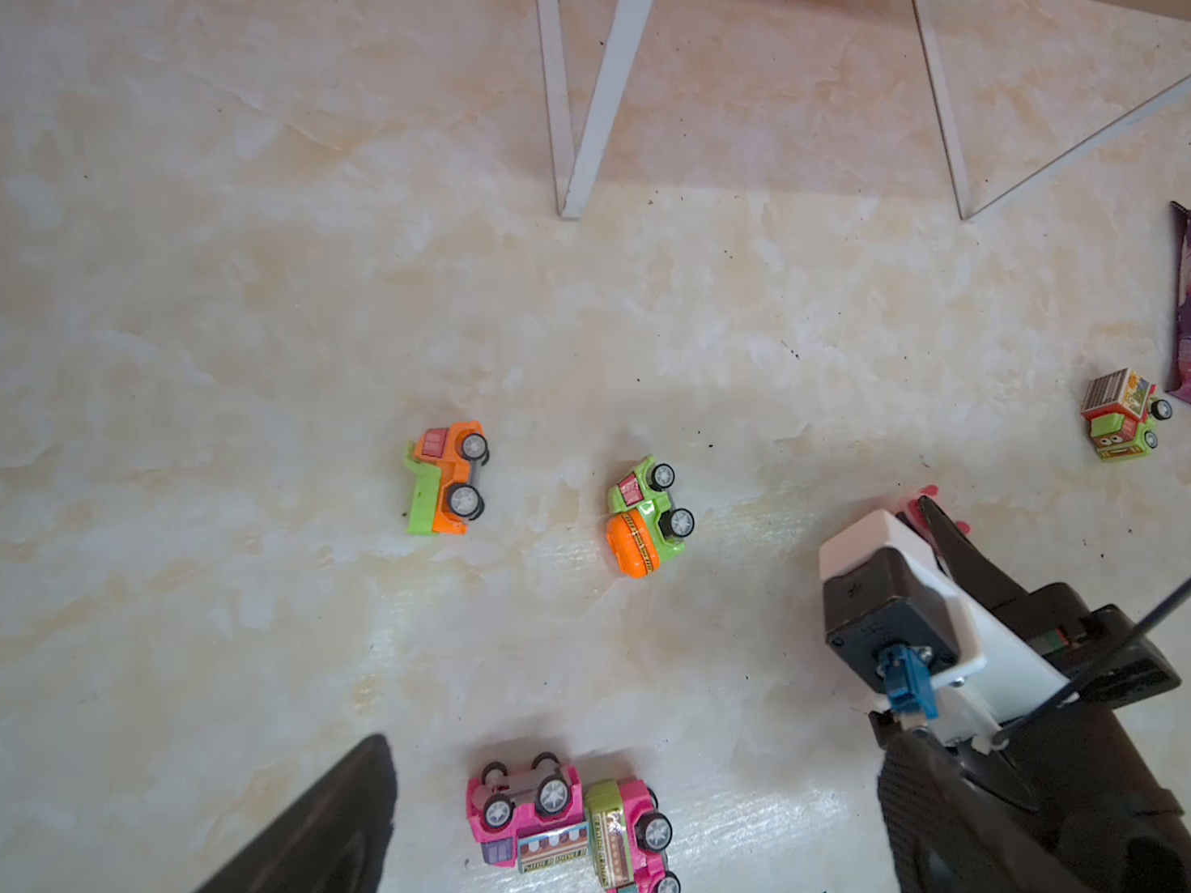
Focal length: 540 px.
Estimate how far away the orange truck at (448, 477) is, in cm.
21.9
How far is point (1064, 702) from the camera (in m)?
0.203
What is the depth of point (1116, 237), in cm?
42.6
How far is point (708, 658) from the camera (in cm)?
27.9
